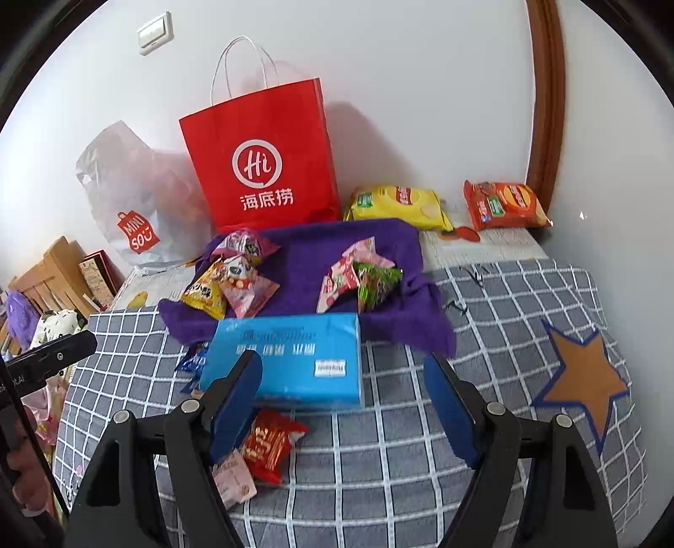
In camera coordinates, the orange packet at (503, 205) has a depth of 42 cm.
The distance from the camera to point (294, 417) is 23 cm.
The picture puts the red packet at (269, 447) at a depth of 19 cm.
